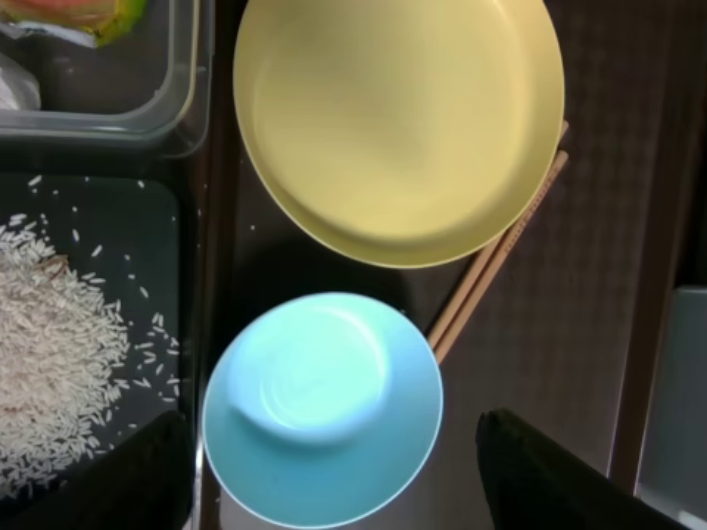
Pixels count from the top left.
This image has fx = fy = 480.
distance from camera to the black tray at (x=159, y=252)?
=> It's roughly 0.242m from the lens.
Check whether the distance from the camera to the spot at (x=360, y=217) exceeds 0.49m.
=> No.
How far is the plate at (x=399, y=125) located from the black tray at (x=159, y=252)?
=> Estimated: 0.147m.
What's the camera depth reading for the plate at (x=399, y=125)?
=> 0.270m.
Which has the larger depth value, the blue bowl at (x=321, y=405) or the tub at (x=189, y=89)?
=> The blue bowl is the more distant one.
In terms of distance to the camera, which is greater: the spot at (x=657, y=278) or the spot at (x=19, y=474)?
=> The spot at (x=657, y=278) sits farther back.
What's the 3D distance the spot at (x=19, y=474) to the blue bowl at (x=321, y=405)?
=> Roughly 0.160m.
